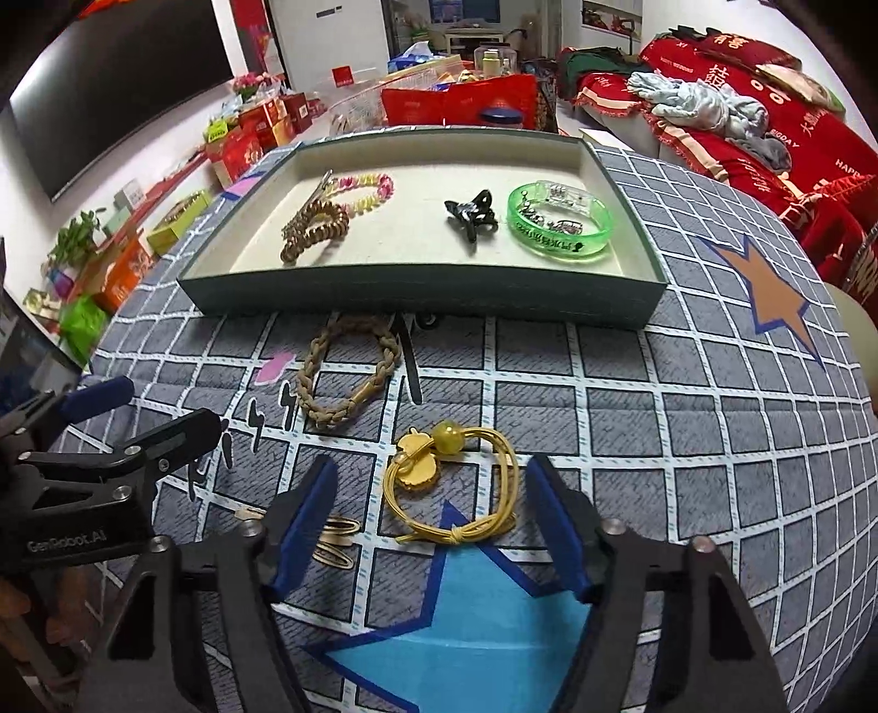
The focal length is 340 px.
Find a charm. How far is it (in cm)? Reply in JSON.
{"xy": [418, 474], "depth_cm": 12.7}
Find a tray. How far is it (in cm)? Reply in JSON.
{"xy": [364, 266], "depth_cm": 14.9}
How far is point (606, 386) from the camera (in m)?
0.144
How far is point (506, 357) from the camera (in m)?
0.158
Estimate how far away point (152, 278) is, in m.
0.241
